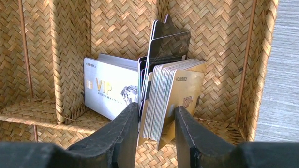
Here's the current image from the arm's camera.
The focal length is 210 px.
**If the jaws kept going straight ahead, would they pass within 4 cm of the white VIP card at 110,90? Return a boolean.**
False

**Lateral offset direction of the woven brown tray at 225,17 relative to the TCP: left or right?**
right

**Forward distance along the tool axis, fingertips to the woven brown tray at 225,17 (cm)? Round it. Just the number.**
9

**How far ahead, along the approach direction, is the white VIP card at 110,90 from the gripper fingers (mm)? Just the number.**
40

